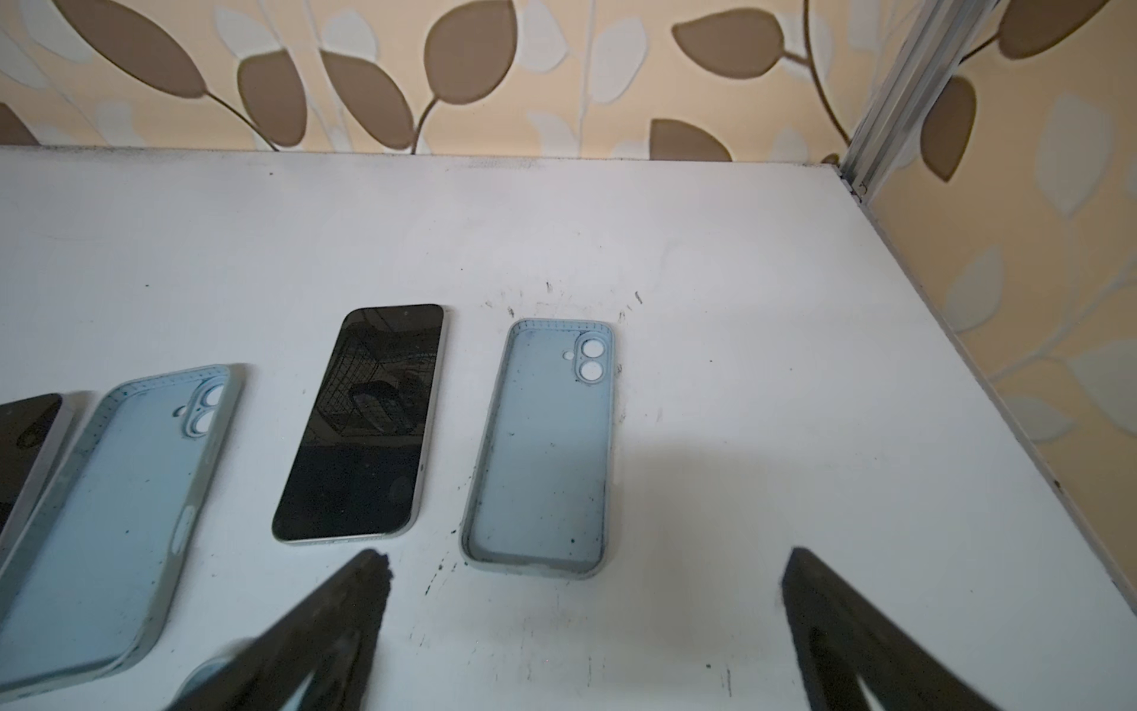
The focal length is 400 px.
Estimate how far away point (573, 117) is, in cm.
43.8
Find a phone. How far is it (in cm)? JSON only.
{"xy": [353, 487], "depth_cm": 21.2}
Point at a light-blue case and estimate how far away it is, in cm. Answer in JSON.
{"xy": [535, 524], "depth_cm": 20.6}
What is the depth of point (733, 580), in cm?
19.6
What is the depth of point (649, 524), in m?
0.210
